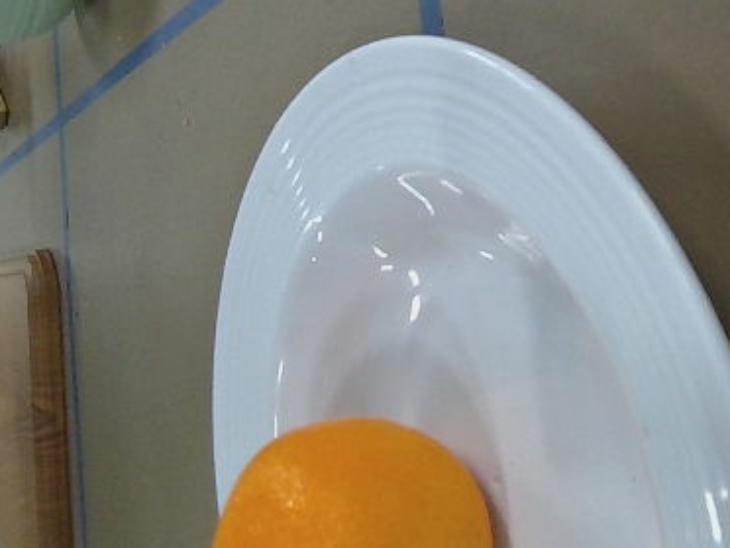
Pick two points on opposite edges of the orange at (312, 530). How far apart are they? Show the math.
True span ≈ 6.6 cm
Edges: (216, 530), (489, 530)
Span in the image = 489 - 216 = 273 px
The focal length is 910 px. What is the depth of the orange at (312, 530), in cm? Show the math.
Distance from the camera = focal length · true span / span in the image = 910 · 6.6 / 273 = 22.0 cm
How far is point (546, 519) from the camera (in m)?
0.210
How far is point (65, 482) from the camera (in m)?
0.566
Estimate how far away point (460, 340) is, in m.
0.233
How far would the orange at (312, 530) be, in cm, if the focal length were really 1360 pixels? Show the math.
Distance from the camera = focal length · true span / span in the image = 1360 · 6.6 / 273 = 32.9 cm
